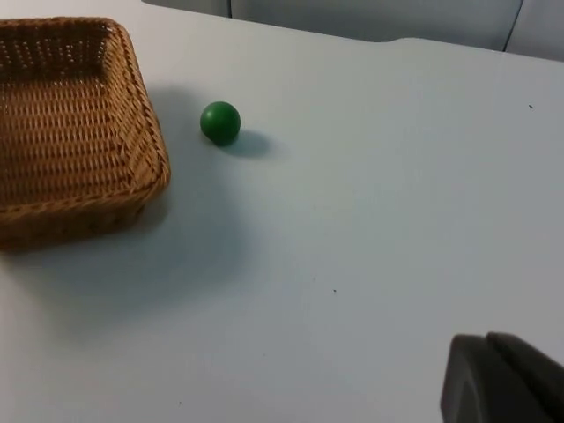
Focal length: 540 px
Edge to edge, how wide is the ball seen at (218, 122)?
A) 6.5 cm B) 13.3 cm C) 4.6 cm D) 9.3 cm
C) 4.6 cm
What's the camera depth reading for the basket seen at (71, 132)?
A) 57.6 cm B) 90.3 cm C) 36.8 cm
A) 57.6 cm
